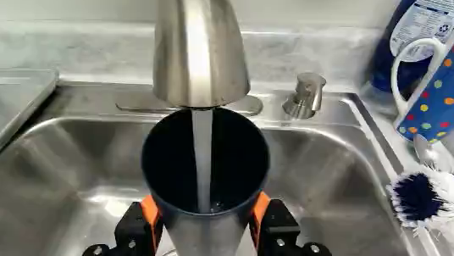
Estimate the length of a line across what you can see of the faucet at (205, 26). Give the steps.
Physical size ≈ 4.2 cm
Edges: (156, 26), (238, 26)
Size in the image = 238 - 156 = 82 px
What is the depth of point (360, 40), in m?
0.324
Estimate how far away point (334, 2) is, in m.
0.312
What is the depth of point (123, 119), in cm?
33.1
